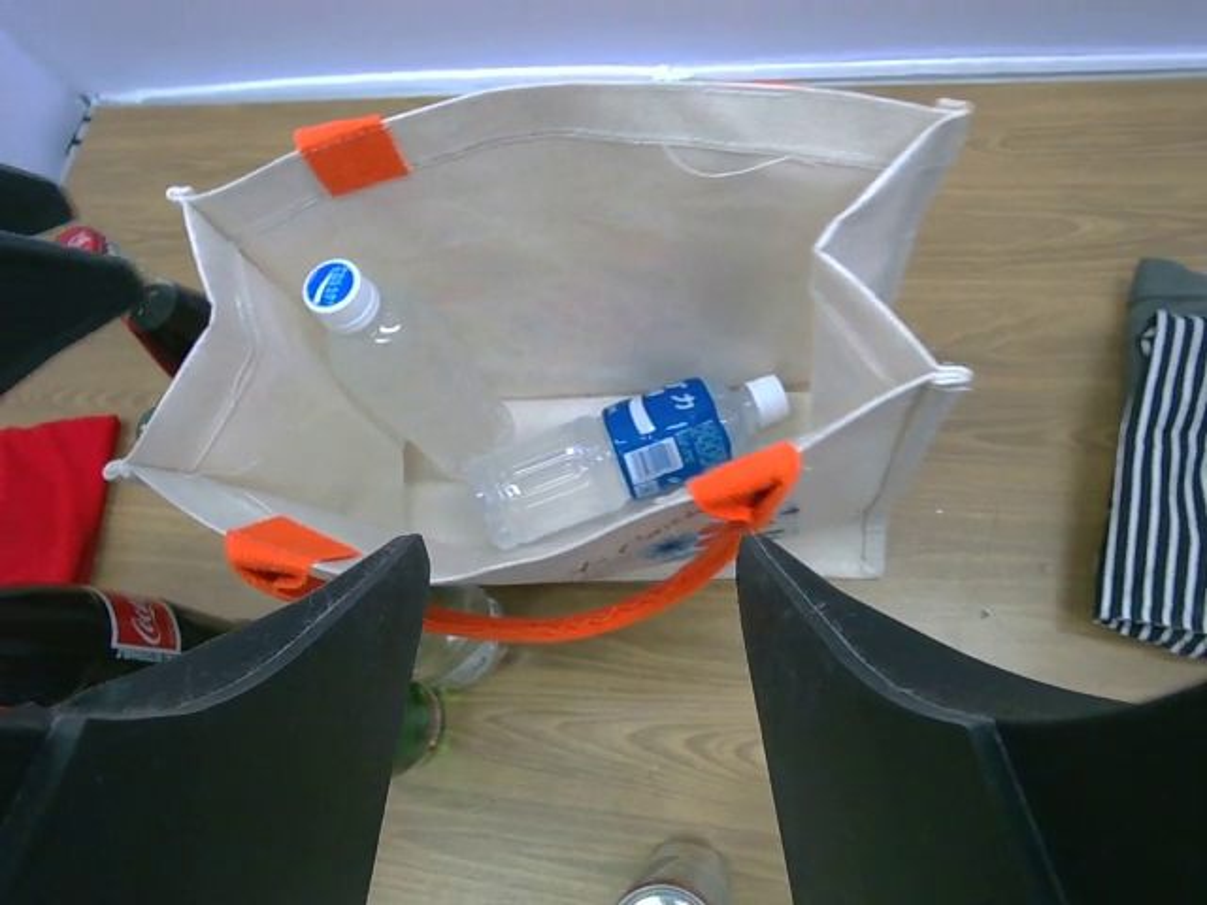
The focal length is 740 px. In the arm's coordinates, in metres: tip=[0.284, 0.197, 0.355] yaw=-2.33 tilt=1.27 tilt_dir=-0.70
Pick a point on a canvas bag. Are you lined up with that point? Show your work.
Canvas bag: pixel (623, 240)
Spot straight below the gripper: (698, 692)
Error right in the picture: about -0.016 m
Error up in the picture: about 0.215 m
Picture right, in the arm's axes = (cos(yaw), sin(yaw)) = (cos(-2.33), sin(-2.33)) = (-0.688, -0.725)
Picture up, in the arm's axes = (-sin(yaw), cos(yaw)) = (0.725, -0.688)
Move = error right * picture right + error up * picture up = -0.016 * (-0.688, -0.725) + 0.215 * (0.725, -0.688) = (0.167, -0.136) m
New position = tip + move = (0.284, 0.197) + (0.167, -0.136) = (0.451, 0.061) m
Length of the move = sqrt(0.167^2 + (-0.136)^2) = 0.215 m
Lined up (within 0.02 m)? 0.215 >= 0.02, so no
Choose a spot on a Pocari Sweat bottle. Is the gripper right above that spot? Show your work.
Pocari Sweat bottle: pixel (568, 476)
Spot straight below the gripper: (698, 692)
Error right in the picture: about -0.070 m
Error up in the picture: about 0.127 m
Picture right, in the arm's axes = (cos(yaw), sin(yaw)) = (cos(-2.33), sin(-2.33)) = (-0.688, -0.725)
Picture up, in the arm's axes = (-sin(yaw), cos(yaw)) = (0.725, -0.688)
Move = error right * picture right + error up * picture up = -0.070 * (-0.688, -0.725) + 0.127 * (0.725, -0.688) = (0.140, -0.037) m
New position = tip + move = (0.284, 0.197) + (0.140, -0.037) = (0.424, 0.160) m
Length of the move = sqrt(0.140^2 + (-0.037)^2) = 0.145 m
Lined up (within 0.02 m)? 0.145 >= 0.02, so no
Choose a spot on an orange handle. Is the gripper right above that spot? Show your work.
Orange handle: pixel (744, 491)
Spot straight below the gripper: (698, 692)
Error right in the picture: about 0.035 m
Error up in the picture: about 0.044 m
Picture right, in the arm's axes = (cos(yaw), sin(yaw)) = (cos(-2.33), sin(-2.33)) = (-0.688, -0.725)
Picture up, in the arm's axes = (-sin(yaw), cos(yaw)) = (0.725, -0.688)
Move = error right * picture right + error up * picture up = 0.035 * (-0.688, -0.725) + 0.044 * (0.725, -0.688) = (0.008, -0.056) m
New position = tip + move = (0.284, 0.197) + (0.008, -0.056) = (0.292, 0.141) m
Length of the move = sqrt(0.008^2 + (-0.056)^2) = 0.057 m
Lined up (within 0.02 m)? 0.057 >= 0.02, so no
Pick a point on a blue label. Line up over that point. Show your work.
Blue label: pixel (668, 434)
Spot straight below the gripper: (698, 692)
Error right in the picture: about -0.005 m
Error up in the picture: about 0.147 m
Picture right, in the arm's axes = (cos(yaw), sin(yaw)) = (cos(-2.33), sin(-2.33)) = (-0.688, -0.725)
Picture up, in the arm's axes = (-sin(yaw), cos(yaw)) = (0.725, -0.688)
Move = error right * picture right + error up * picture up = -0.005 * (-0.688, -0.725) + 0.147 * (0.725, -0.688) = (0.110, -0.098) m
New position = tip + move = (0.284, 0.197) + (0.110, -0.098) = (0.394, 0.099) m
Length of the move = sqrt(0.110^2 + (-0.098)^2) = 0.147 m
Lined up to begin with (within 0.02 m)? 0.147 >= 0.02, so no
